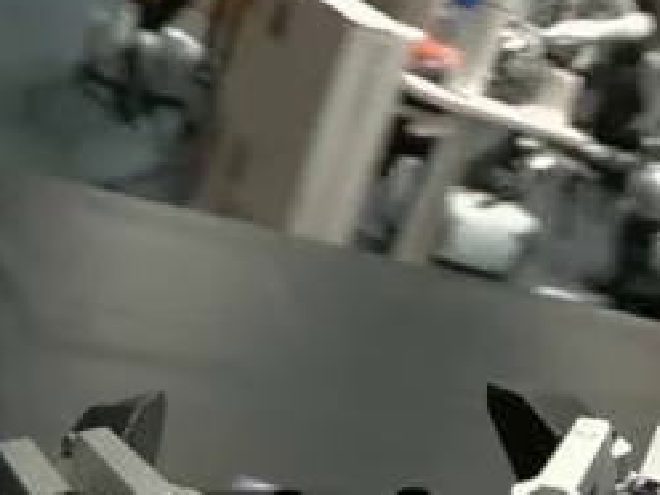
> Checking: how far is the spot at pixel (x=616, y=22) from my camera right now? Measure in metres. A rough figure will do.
The spot at pixel (x=616, y=22) has a depth from the camera of 2.81 m.
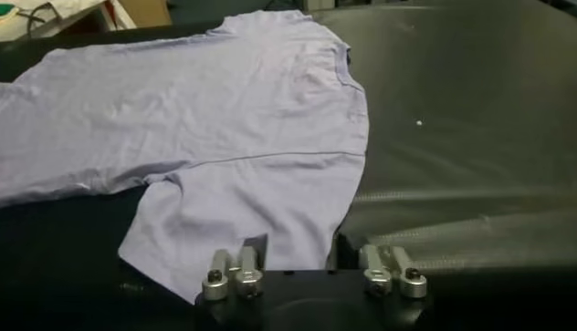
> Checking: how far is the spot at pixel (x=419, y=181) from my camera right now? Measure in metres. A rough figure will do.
The spot at pixel (x=419, y=181) has a depth from the camera of 0.27 m.
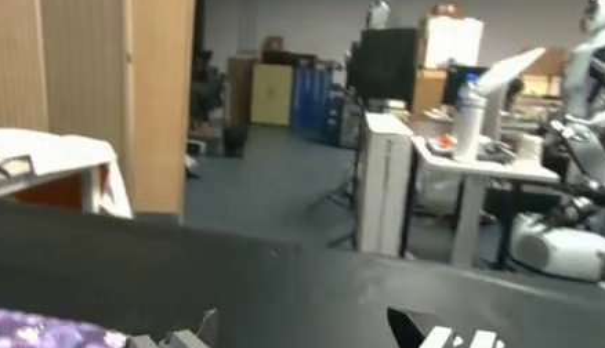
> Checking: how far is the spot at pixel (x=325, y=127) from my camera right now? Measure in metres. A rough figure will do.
The spot at pixel (x=325, y=127) has a depth from the camera of 7.15 m.
